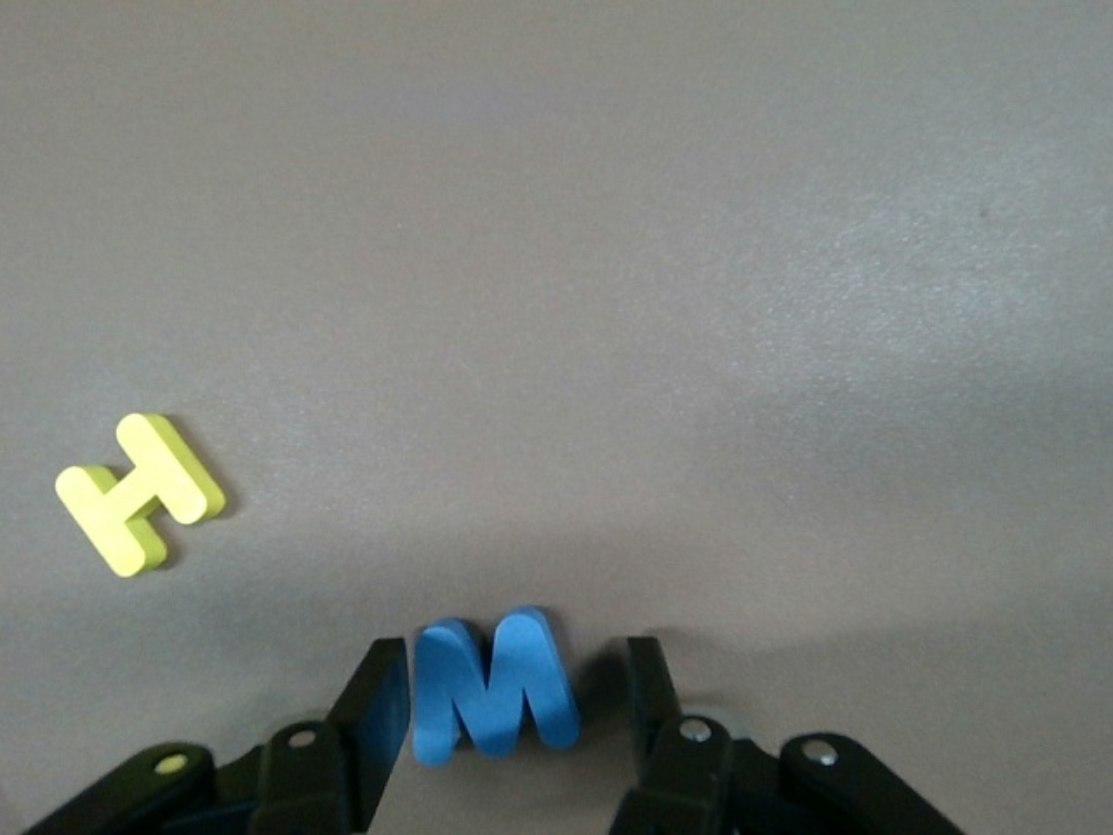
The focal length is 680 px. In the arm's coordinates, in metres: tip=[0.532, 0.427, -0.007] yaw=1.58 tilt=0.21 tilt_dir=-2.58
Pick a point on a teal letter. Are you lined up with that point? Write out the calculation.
Teal letter: at (454, 688)
Going straight down, the gripper lands at: (515, 665)
Offset right in the picture ≈ -0.012 m
Offset up in the picture ≈ -0.002 m
Picture right, in the arm's axes = (cos(yaw), sin(yaw)) = (cos(1.58), sin(1.58)) = (-0.009, 1.000)
Picture up, in the arm's axes = (-sin(yaw), cos(yaw)) = (-1.000, -0.009)
Move = offset right × picture right + offset up × picture up = -0.012 × (-0.009, 1.000) + (-0.002) × (-1.000, -0.009) = (0.002, -0.012) m
New position = tip + move = (0.532, 0.427) + (0.002, -0.012) = (0.534, 0.415) m
Distance to move = √(0.002² + (-0.012)²) = 0.012 m
Lined up (within 0.02 m)? 0.012 < 0.02, so yes
